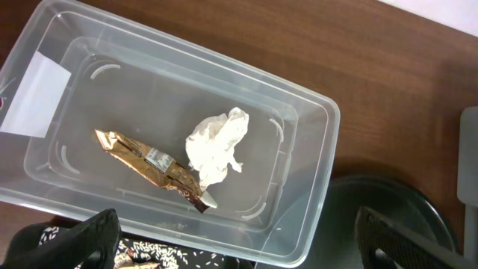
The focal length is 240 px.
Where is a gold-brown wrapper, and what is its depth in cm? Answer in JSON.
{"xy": [148, 161], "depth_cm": 29.6}
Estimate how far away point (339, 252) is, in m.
0.370
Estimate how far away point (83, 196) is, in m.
0.288
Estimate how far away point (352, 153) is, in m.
0.392
